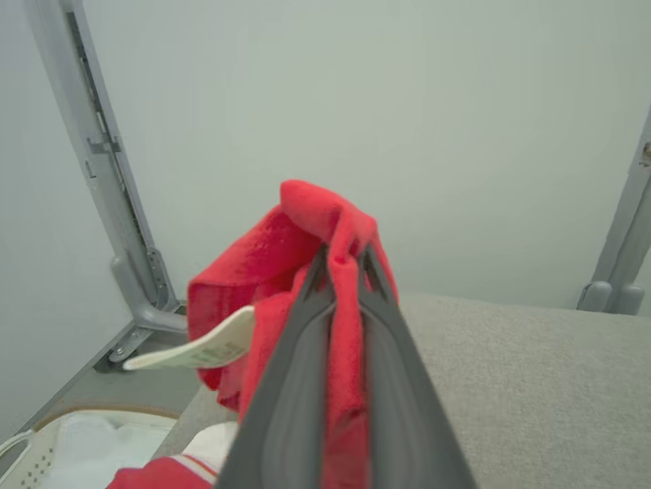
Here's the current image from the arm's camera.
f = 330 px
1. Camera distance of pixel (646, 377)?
10.7 inches from the camera.
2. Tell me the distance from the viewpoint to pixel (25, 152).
It's roughly 21.9 inches from the lens.
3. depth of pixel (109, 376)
Pixel (109, 376) sits about 30.9 inches away.
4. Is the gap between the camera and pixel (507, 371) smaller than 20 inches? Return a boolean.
True
